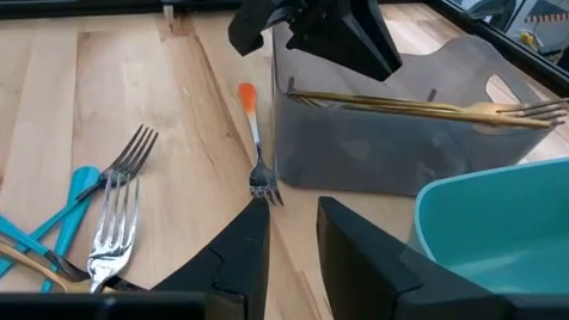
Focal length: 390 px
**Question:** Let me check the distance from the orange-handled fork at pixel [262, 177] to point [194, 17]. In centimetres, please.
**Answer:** 30.1 centimetres

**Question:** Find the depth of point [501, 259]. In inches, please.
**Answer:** 11.0 inches

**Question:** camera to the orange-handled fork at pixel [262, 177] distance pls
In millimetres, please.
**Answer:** 305 millimetres

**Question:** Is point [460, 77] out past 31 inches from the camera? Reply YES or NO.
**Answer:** NO

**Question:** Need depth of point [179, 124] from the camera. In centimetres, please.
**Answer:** 34.1 centimetres

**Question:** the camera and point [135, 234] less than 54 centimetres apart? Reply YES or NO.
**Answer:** YES

